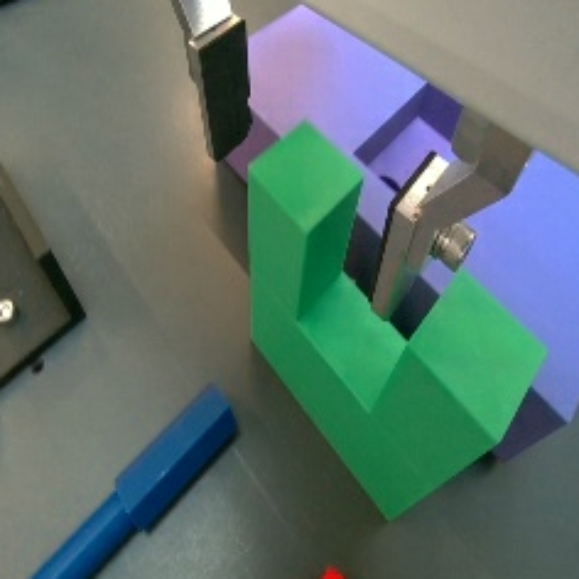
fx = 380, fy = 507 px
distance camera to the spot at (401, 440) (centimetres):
13.9
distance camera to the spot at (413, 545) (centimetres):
18.0
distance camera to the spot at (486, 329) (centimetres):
11.4
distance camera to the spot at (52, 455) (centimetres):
18.4
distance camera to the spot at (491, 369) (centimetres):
10.9
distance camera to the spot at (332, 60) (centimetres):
24.1
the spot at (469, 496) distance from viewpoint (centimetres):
19.1
